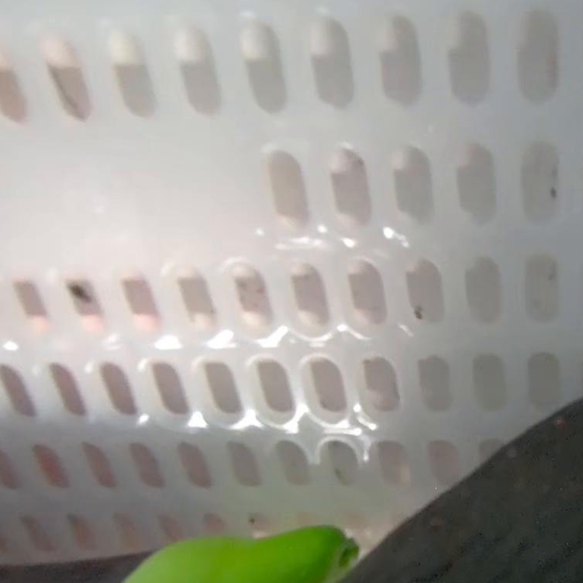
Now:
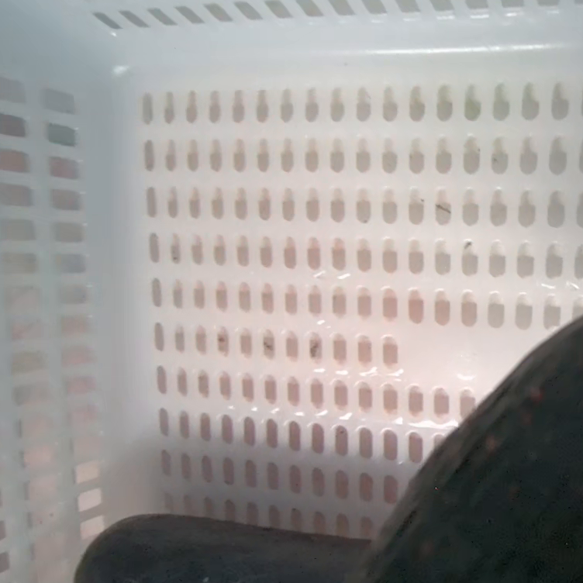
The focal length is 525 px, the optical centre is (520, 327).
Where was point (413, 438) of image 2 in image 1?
[55, 372]
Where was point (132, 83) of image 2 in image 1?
out of view
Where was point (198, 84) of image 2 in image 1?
out of view
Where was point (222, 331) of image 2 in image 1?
out of view
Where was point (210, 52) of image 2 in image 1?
out of view
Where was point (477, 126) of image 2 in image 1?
out of view
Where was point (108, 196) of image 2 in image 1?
out of view
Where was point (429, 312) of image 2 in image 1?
out of view
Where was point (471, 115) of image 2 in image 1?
out of view
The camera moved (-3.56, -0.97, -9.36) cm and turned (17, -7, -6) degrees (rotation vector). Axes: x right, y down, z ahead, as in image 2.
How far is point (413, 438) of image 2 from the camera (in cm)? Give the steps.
Match in image 1: (55, 372)
Lens distortion: small, but non-square pixels can throw off triangulation
Depth ~ 19.4 cm
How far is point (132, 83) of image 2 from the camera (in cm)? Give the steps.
Match in image 1: out of view, so can't triangulate
Depth ~ 19.8 cm
